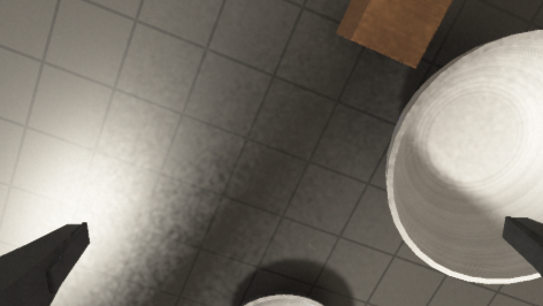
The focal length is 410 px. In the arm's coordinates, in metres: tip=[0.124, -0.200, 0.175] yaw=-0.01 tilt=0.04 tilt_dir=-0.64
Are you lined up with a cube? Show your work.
Cube: pixel (394, 15)
Where the gripper would land: (266, 101)
Offset right in the image: about 0.058 m
Offset up in the image: about 0.050 m
Image right, in the arm's axes = (cos(yaw), sin(yaw)) = (cos(-0.01), sin(-0.01)) = (1.000, -0.010)
Image up, in the arm's axes = (-sin(yaw), cos(yaw)) = (0.010, 1.000)
Move = offset right * image right + offset up * image up = 0.058 * (1.000, -0.010) + 0.050 * (0.010, 1.000) = (0.059, 0.049) m
Goal = tip + move = (0.124, -0.200) + (0.059, 0.049) = (0.183, -0.151) m
Distance to move = sqrt(0.059^2 + 0.049^2) = 0.077 m
Lined up (within 0.02 m)? 0.077 >= 0.02, so no
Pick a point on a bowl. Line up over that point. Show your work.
Bowl: pixel (475, 159)
Where the gripper would land: (266, 101)
Offset right in the image: about 0.126 m
Offset up in the image: about -0.038 m
Image right, in the arm's axes = (cos(yaw), sin(yaw)) = (cos(-0.01), sin(-0.01)) = (1.000, -0.010)
Image up, in the arm's axes = (-sin(yaw), cos(yaw)) = (0.010, 1.000)
Move = offset right * image right + offset up * image up = 0.126 * (1.000, -0.010) + (-0.038) * (0.010, 1.000) = (0.126, -0.039) m
Goal = tip + move = (0.124, -0.200) + (0.126, -0.039) = (0.250, -0.239) m
Distance to move = sqrt(0.126^2 + (-0.039)^2) = 0.132 m
Lined up before moving (within 0.02 m)? 0.132 >= 0.02, so no
